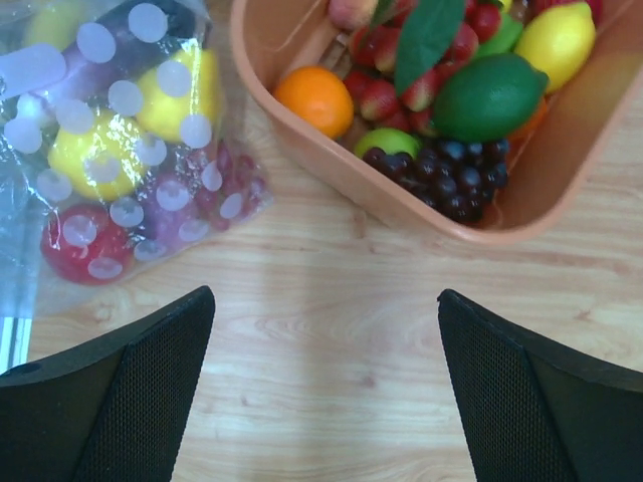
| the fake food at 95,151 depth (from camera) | 30.2 cm |
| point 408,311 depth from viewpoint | 43.0 cm |
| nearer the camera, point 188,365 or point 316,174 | point 188,365 |
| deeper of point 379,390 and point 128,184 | point 379,390 |
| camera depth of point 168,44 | 28.6 cm |
